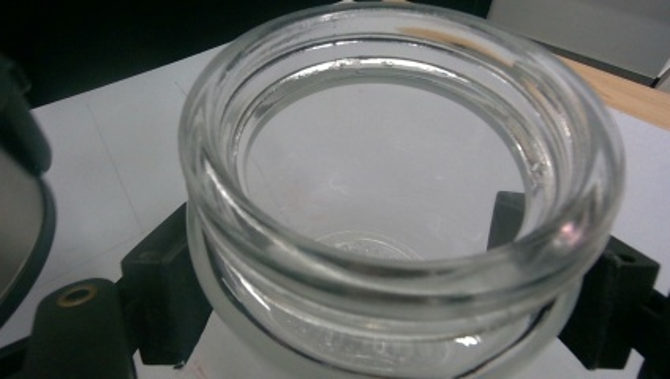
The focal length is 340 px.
How far is it from point [631, 259] over to point [75, 183], in centimetres? Use a full sentence. Answer: The Euclidean distance from point [631, 259] to point [75, 183] measures 36.6cm.
How far does the camera sit from point [171, 67], in centimetres? Use a full sentence. Answer: Point [171, 67] is at a depth of 42.3cm.
Next: point [81, 86] or point [631, 259], which is closer to the camera? Use a full sentence. Answer: Between point [81, 86] and point [631, 259], the one that comes first in depth is point [631, 259].
Point [75, 183]: less than 10cm from camera? Answer: Nope.
